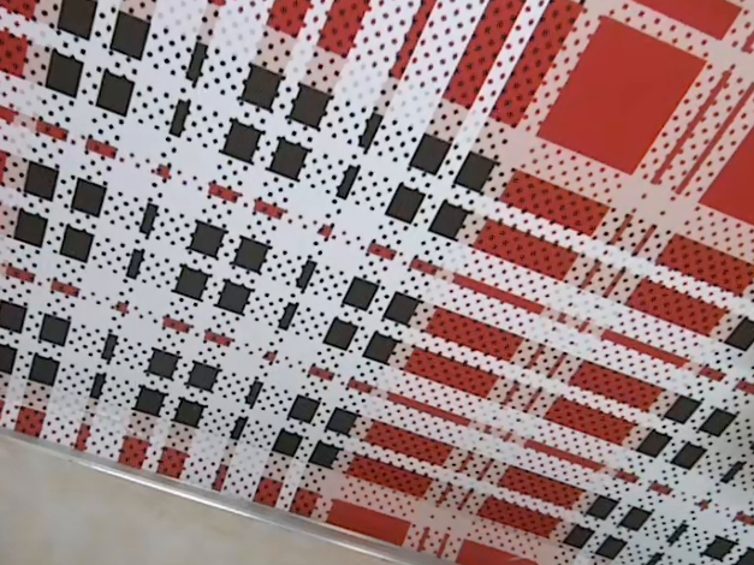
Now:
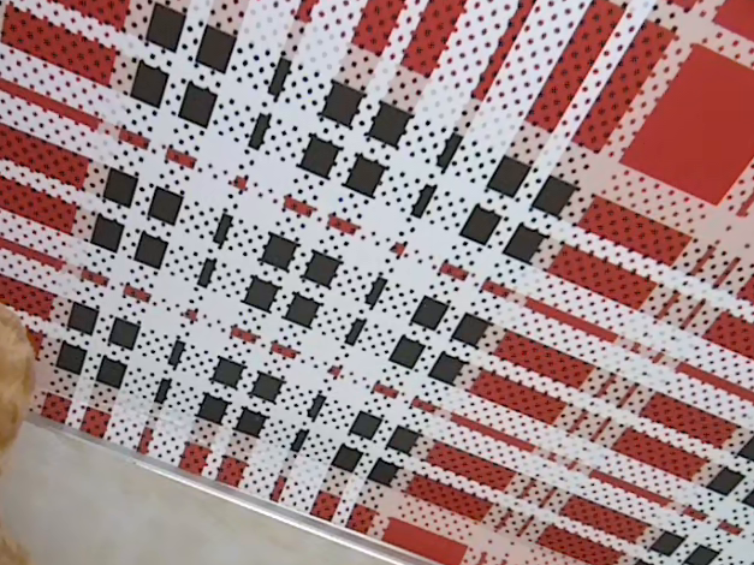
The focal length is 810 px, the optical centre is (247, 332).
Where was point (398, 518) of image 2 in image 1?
[341, 499]
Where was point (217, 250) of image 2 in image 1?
[144, 240]
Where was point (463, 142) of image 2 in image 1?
[383, 121]
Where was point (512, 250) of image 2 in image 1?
[438, 227]
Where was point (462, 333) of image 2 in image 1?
[393, 312]
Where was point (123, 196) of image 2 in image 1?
[44, 189]
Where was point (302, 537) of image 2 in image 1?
[245, 525]
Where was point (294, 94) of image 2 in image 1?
[212, 79]
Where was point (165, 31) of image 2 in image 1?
[77, 19]
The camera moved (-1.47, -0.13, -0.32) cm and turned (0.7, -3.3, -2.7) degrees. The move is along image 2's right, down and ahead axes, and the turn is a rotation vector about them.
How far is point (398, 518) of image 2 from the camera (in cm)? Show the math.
In image 1: (341, 499)
Lens distortion: small, but non-square pixels can throw off triangulation
Depth ≈ 65.3 cm
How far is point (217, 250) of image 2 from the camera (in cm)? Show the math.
In image 1: (144, 240)
Lens distortion: small
Corrected for the turn = (144, 240) rotated by (-0.7, 3.3, 2.7) degrees = (195, 247)
Shift in x = 195 − 217 = -22 px
Pixels from centre = 195 − 247 = -52 px
Depth = (focal length × move right − pixels from centre × move ahead) ÷ shift = (810 × (-1.47) − (-52) × (-0.32)) ÷ (-22) = (-1190.7 − 16.64) ÷ (-22) = -1207.34 ÷ (-22) = 54.9 cm
